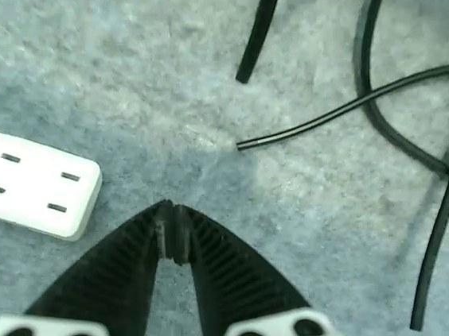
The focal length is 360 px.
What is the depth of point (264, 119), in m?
0.142
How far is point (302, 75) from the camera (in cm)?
13.6
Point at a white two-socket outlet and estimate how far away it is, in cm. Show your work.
Location: (20, 183)
Edges: (5, 220), (30, 140)
Size in the image = sqrt((30 - 5)^2 + (220 - 140)^2) = 84 px
Physical size ≈ 3.1 cm
Distance = focal length * physical size / size in the image = 360 * 3.1 / 84 = 13.3 cm
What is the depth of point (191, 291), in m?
0.175
